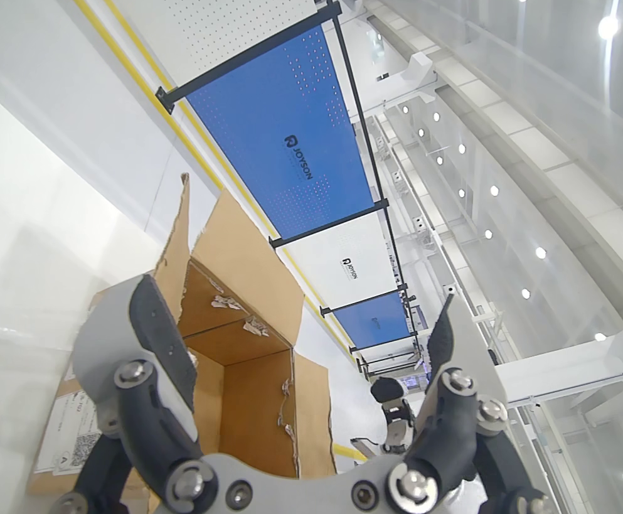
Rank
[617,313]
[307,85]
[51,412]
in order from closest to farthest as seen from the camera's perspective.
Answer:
1. [51,412]
2. [307,85]
3. [617,313]

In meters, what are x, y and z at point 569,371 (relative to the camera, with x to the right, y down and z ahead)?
(4.267, 1.888, 4.700)

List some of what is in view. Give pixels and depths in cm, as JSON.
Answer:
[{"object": "box", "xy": [244, 362], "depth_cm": 58.0}]

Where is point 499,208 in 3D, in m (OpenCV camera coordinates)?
(3.630, -0.944, 5.925)

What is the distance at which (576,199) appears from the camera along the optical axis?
444.4cm

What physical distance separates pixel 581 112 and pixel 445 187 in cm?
283.1

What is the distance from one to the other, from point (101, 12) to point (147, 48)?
296 millimetres

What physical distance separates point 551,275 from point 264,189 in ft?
17.549

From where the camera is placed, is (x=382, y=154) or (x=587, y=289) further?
(x=382, y=154)

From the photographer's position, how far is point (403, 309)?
393.8 centimetres

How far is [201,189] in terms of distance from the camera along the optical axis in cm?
209.5

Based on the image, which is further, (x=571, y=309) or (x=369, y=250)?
(x=571, y=309)

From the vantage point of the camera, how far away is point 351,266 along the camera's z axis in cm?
332.1

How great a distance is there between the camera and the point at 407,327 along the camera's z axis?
423.6 cm

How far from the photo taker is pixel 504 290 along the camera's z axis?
5.969m

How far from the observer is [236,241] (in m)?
0.435

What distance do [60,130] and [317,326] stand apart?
10.206 feet

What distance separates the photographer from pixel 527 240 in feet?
17.853
